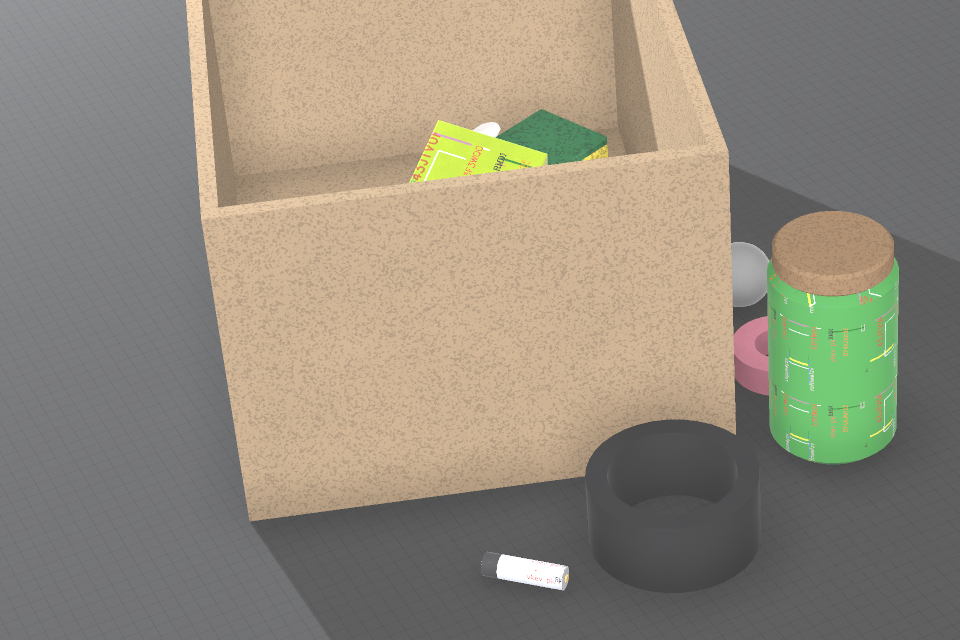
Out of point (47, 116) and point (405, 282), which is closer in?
Point (405, 282).
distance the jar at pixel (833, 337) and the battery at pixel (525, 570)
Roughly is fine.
0.2 metres.
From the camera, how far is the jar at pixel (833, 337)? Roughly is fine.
1.6 metres.
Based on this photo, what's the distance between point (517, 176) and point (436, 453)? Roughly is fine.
0.2 metres.
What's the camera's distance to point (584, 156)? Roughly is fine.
1.9 metres.
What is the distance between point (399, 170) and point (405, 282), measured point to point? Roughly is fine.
0.4 metres.
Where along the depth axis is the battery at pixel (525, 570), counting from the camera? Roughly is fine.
1.6 metres.
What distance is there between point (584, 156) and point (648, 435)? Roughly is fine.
0.3 metres.
